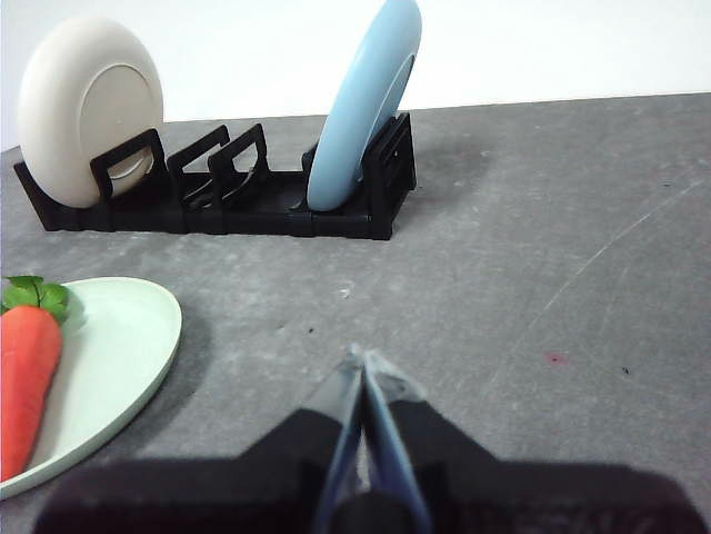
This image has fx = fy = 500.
the green plate at (117,350) vs the carrot at (28,373), which is further away green plate
What's the depth to point (162,283), in m? Roughly is fine. Just the number. 0.43
depth check: point (134,99) vs point (686,72), which is farther point (686,72)
Please verify whether the lens is less than 0.7 m from point (687,146). Yes
What's the range from the camera to point (304,514), in m? Roughly is fine. Just the number. 0.06
At what distance from the camera does point (321,214) appear, in m? Roughly is fine. Just the number. 0.45
How far is point (321,214) located from the carrot at (28,373), in m? Roughly is fine. Just the number. 0.25
